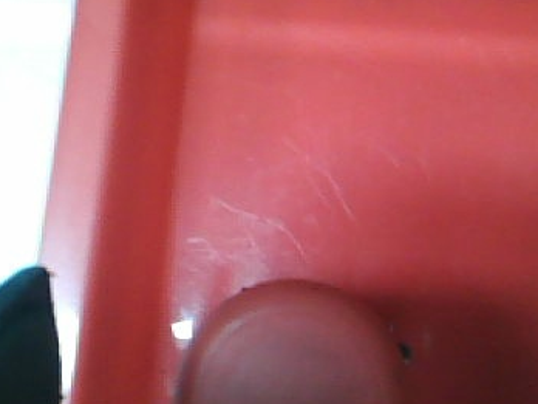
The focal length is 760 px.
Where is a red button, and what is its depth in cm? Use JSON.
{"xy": [296, 390], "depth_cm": 12.0}
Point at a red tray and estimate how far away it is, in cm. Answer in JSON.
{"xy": [461, 143], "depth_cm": 20.7}
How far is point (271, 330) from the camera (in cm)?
12.3
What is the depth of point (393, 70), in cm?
21.1
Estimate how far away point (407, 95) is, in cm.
21.0
